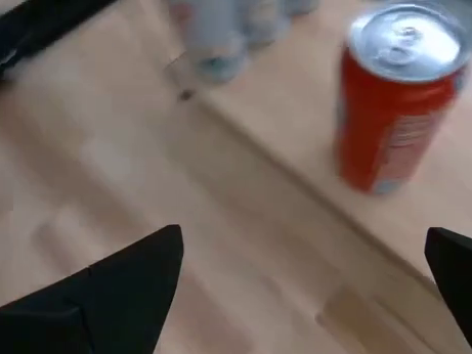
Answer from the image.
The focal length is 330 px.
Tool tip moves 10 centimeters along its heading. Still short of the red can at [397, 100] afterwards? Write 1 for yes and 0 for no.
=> 0
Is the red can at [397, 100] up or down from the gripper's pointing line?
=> up
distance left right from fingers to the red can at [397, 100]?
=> 4.5 centimeters to the right
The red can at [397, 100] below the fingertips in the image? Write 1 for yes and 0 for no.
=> 0
